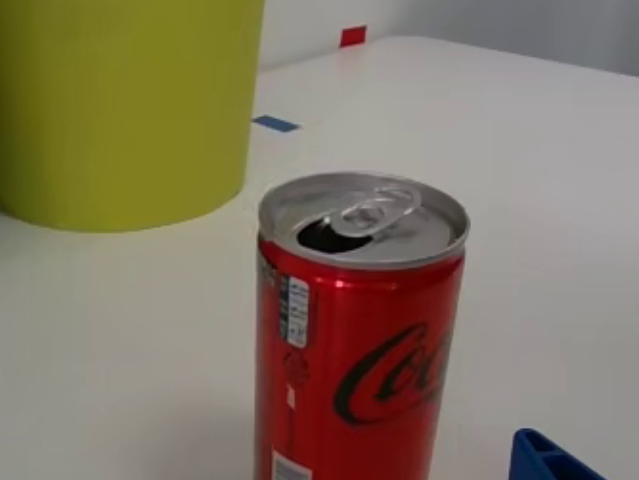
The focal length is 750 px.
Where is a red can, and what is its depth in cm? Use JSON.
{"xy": [356, 303], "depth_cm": 17.2}
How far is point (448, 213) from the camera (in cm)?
19.0
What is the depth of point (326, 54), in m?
0.756
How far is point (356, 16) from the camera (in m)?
0.764
